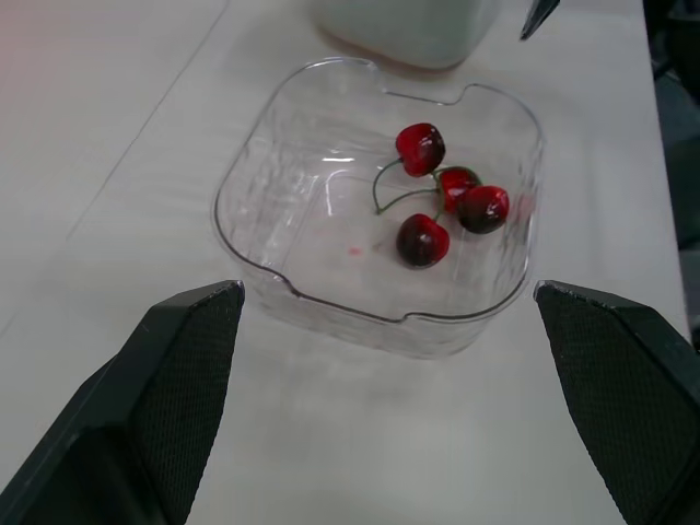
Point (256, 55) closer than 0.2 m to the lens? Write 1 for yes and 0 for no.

0

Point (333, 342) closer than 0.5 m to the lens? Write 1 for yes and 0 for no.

1

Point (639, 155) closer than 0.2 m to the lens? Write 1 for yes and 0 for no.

0

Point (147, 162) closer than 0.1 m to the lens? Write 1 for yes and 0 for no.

0

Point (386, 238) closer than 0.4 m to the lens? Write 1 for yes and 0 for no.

1

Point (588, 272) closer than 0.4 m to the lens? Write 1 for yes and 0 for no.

1

